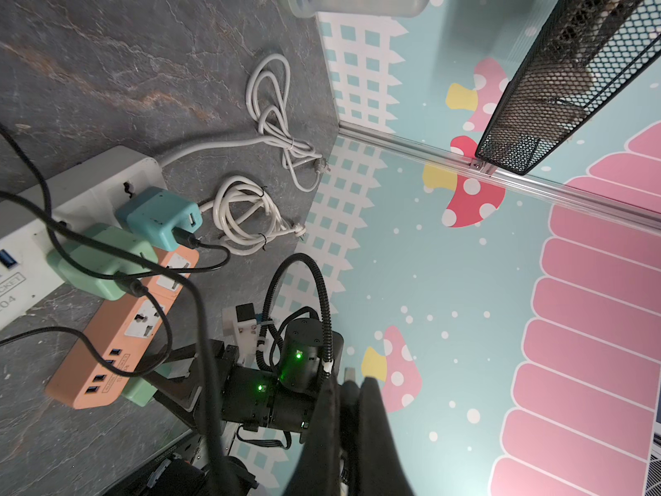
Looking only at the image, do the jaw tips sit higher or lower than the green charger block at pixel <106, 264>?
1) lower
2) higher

1)

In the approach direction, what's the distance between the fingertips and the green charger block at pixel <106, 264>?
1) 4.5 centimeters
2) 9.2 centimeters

2)

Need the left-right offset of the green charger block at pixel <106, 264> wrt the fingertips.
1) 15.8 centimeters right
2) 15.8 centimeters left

2)

